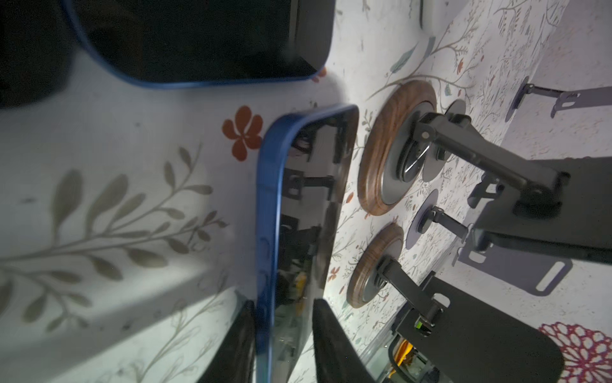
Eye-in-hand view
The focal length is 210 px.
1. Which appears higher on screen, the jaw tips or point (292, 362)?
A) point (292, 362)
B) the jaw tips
B
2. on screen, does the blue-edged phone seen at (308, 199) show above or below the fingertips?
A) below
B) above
B
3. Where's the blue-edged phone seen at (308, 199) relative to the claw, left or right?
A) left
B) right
B
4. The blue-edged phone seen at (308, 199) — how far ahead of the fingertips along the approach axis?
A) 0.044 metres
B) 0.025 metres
B
